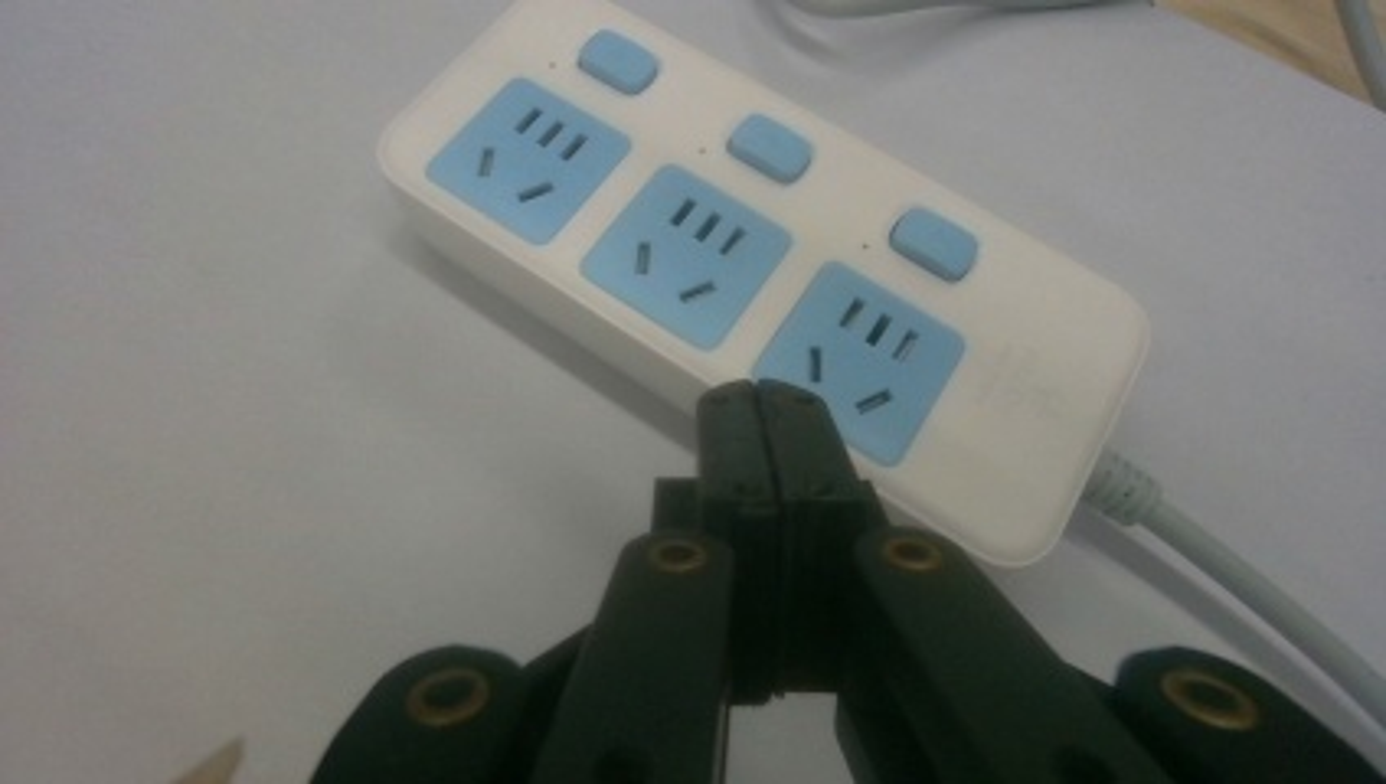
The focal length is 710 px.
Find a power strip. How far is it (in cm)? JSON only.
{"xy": [691, 220], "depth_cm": 15.2}
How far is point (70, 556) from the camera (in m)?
0.15
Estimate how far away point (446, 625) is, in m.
0.15
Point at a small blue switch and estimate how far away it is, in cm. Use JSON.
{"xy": [766, 145], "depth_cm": 15.7}
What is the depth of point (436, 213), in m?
0.15
